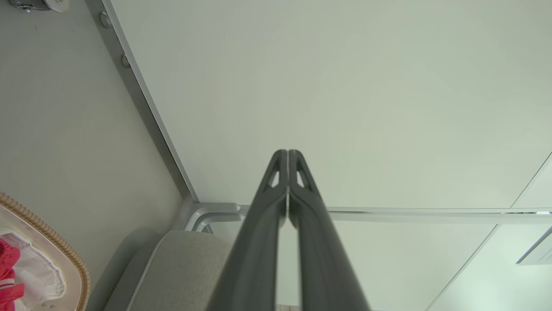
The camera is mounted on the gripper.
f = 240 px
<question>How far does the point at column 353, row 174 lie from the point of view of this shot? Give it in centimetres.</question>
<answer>73.6</answer>
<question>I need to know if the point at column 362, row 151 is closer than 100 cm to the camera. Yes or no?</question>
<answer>Yes</answer>
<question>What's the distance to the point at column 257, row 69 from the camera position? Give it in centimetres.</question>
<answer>55.1</answer>
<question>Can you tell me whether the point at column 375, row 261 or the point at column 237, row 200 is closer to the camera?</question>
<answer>point at column 237, row 200</answer>
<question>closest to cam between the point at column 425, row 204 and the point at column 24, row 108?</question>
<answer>point at column 24, row 108</answer>
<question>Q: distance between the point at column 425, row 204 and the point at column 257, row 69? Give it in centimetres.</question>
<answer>71.4</answer>
